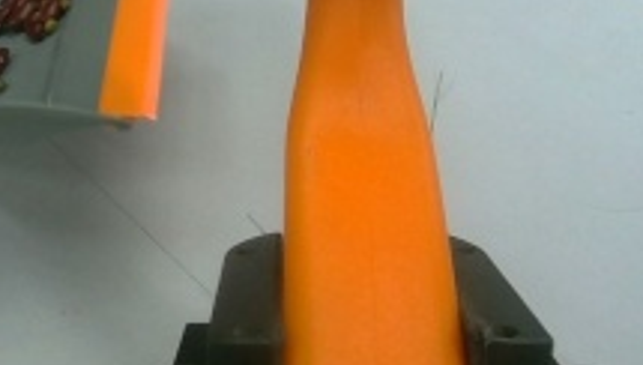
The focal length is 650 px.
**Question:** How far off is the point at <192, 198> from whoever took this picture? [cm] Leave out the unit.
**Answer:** 27.5

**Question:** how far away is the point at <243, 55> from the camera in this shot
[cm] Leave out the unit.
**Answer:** 34.7

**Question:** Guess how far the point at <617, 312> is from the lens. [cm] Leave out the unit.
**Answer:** 23.0

